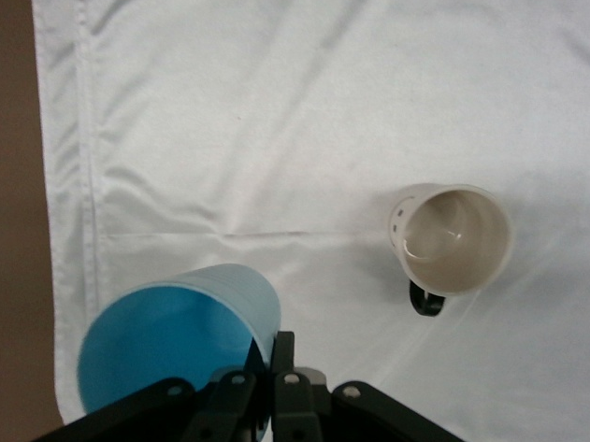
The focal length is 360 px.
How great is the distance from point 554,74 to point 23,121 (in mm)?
544

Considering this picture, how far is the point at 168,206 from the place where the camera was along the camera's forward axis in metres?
0.39

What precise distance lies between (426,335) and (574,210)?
7.89 inches

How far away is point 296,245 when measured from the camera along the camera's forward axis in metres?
0.39

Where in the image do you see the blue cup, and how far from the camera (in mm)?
[173,337], 194 mm

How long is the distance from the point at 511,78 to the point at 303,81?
204 millimetres

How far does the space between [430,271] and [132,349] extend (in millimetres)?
289

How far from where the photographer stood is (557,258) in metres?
0.38

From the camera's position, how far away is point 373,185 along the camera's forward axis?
377 millimetres

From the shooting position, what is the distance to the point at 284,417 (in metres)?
0.09

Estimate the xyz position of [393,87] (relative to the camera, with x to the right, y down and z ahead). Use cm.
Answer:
(9.8, -13.3, 36.0)

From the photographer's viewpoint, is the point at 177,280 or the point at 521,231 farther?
the point at 521,231

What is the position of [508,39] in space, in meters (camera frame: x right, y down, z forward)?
(0.205, -0.175, 0.347)

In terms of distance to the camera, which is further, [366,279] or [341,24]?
[366,279]

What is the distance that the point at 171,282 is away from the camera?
14.6cm

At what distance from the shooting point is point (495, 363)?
1.314 feet

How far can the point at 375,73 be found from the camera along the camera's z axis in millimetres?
359

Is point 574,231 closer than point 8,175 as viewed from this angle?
Yes
